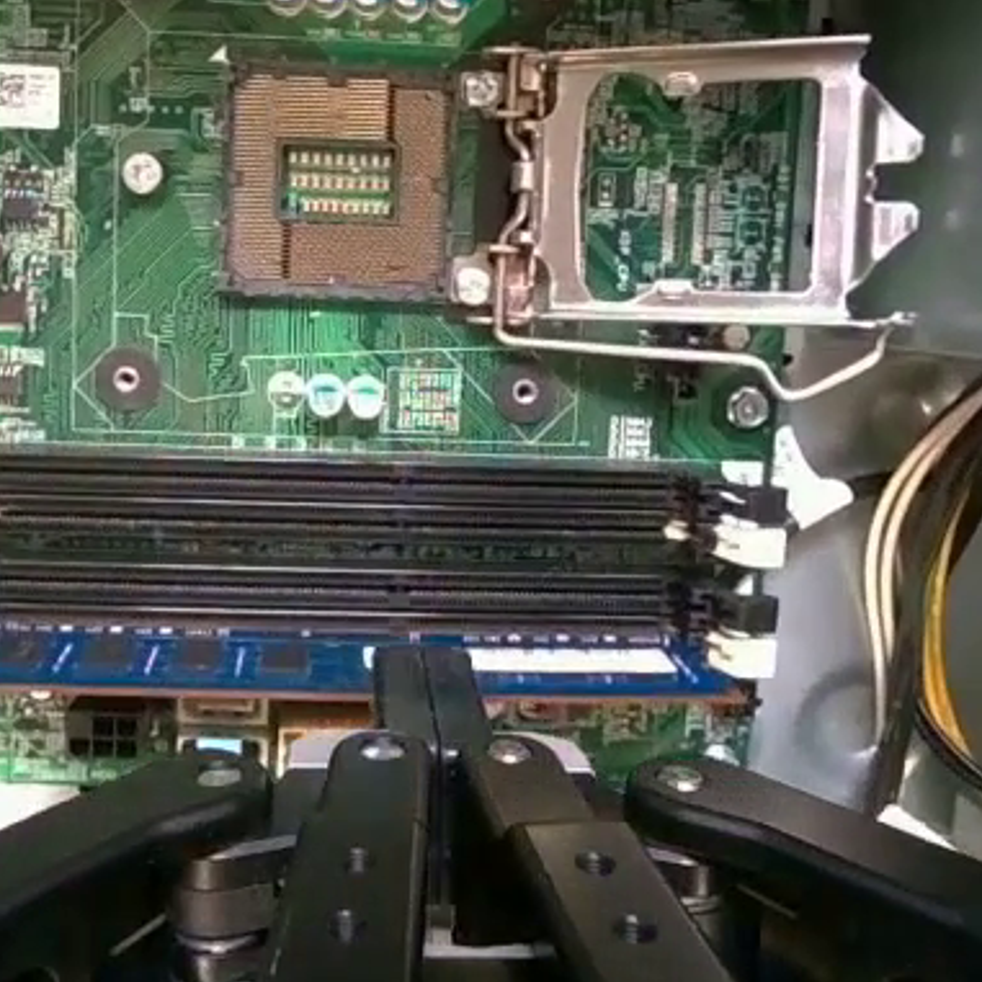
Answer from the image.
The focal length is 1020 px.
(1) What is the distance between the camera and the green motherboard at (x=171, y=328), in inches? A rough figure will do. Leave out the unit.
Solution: 7
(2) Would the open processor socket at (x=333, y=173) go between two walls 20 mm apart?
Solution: no
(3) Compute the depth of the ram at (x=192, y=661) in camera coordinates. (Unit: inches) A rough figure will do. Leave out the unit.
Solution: 7
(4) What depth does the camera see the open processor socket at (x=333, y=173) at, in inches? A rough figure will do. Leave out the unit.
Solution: 7
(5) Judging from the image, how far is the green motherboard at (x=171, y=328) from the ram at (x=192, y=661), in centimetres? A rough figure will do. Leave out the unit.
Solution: 6
